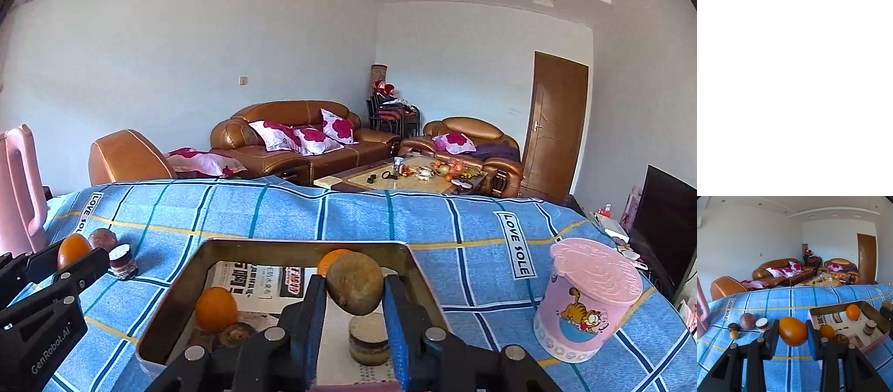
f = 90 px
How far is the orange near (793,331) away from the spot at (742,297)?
29.6 centimeters

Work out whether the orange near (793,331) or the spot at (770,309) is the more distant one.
the spot at (770,309)

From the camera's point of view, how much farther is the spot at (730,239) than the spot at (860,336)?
136.4 centimeters

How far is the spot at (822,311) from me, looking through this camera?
24.5 centimeters

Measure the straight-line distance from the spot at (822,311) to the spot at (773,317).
14.2 centimeters

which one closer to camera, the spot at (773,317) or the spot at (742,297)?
the spot at (773,317)

